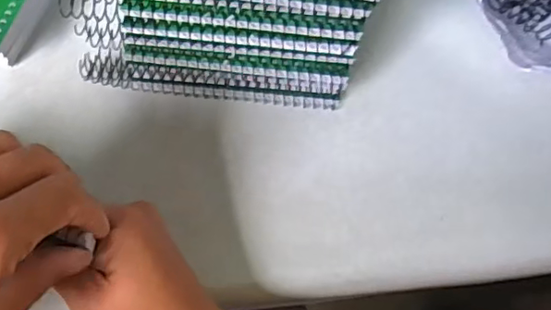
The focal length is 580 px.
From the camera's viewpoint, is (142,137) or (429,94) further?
(429,94)

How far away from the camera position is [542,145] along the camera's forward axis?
1.283ft

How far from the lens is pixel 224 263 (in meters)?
0.334

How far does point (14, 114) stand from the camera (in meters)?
0.341

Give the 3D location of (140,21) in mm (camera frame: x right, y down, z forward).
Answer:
(-75, -73, 305)

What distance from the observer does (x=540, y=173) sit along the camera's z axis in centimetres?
38.3

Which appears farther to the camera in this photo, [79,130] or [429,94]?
[429,94]

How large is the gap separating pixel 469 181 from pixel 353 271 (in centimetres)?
9.1

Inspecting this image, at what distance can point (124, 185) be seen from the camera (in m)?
0.341

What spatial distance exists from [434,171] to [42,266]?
242 millimetres

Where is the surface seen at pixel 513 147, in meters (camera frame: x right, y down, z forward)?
(0.144, -0.007, 0.389)

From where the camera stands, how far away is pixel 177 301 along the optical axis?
0.272 meters

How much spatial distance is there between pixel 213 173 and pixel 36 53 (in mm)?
142

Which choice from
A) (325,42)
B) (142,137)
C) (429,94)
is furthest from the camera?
(429,94)

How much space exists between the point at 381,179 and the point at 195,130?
0.378ft

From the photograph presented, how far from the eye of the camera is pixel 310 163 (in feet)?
1.177

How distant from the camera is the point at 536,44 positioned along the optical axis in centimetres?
40.5

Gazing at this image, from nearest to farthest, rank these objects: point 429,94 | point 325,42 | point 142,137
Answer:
1. point 325,42
2. point 142,137
3. point 429,94

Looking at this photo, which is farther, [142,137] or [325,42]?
[142,137]

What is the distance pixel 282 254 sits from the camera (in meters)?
0.339

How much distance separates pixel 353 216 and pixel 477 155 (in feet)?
0.300

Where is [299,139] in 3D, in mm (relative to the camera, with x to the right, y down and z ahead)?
(13, -10, 362)
